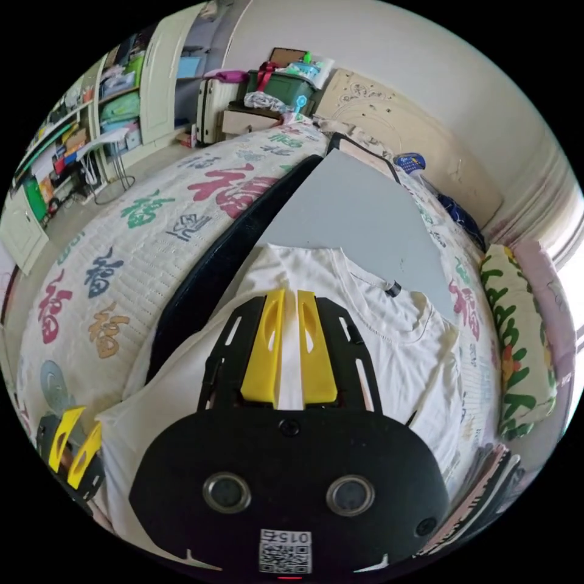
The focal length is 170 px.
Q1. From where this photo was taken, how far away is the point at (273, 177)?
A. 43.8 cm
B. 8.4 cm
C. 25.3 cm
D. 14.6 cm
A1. A

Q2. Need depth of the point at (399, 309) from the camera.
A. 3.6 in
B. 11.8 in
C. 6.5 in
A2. B

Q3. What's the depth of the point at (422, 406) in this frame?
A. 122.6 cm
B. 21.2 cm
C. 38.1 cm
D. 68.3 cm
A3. B

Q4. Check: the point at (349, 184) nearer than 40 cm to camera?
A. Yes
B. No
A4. B

